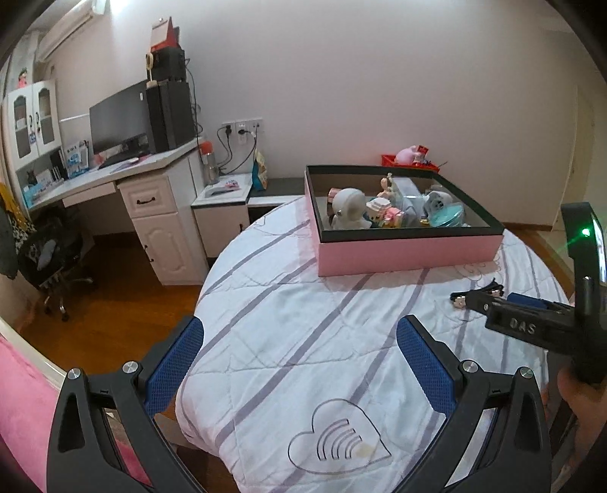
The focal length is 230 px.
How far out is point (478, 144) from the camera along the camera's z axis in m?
1.241

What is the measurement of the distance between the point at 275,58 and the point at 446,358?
4.766 ft

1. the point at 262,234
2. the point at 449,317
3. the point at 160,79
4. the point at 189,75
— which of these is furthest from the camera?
the point at 189,75

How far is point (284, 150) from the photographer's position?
132.2cm

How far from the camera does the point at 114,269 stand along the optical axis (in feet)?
4.446

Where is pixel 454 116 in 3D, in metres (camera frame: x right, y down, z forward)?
(1.077, -0.916, 1.145)

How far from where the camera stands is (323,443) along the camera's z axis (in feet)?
0.386

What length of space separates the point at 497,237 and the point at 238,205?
106.3 centimetres

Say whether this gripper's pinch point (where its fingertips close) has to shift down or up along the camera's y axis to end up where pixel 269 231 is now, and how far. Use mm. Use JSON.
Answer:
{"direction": "up", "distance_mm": 62}

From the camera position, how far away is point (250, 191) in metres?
1.253

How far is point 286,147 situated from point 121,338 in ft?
4.744

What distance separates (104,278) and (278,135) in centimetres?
157.1

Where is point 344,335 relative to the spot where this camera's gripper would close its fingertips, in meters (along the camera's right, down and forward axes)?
(0.042, 0.041, 0.064)

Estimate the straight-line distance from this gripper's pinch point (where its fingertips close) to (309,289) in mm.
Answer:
113

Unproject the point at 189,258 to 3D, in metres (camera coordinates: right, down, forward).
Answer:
(-0.561, 0.045, 1.120)

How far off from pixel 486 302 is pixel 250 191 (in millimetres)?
1238

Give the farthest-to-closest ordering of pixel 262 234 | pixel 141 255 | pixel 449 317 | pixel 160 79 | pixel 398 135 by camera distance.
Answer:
pixel 141 255 > pixel 398 135 > pixel 160 79 > pixel 262 234 > pixel 449 317

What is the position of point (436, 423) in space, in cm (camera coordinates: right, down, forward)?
(10.4, 13.2, 11.6)

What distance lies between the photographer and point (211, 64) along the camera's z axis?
0.968 metres

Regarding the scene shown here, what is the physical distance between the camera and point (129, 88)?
2.788 feet

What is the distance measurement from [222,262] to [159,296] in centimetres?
115.8

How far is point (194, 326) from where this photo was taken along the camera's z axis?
9.4 centimetres

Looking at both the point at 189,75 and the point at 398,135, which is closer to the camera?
the point at 189,75

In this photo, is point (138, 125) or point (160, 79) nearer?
point (160, 79)

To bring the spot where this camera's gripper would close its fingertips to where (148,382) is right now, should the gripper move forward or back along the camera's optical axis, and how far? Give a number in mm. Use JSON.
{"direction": "back", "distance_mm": 75}

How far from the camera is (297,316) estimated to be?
0.214 meters

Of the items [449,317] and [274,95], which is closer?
[449,317]
